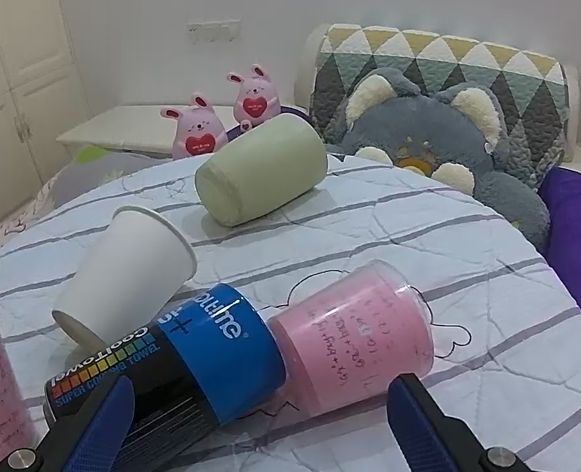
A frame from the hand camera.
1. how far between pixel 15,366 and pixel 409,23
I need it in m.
1.178
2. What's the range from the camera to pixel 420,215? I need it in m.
0.344
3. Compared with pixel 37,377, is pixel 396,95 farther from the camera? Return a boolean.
True
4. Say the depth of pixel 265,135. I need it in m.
0.346
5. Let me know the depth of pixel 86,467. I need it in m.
0.072
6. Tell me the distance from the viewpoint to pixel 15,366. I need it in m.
0.223
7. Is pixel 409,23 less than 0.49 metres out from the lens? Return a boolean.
False
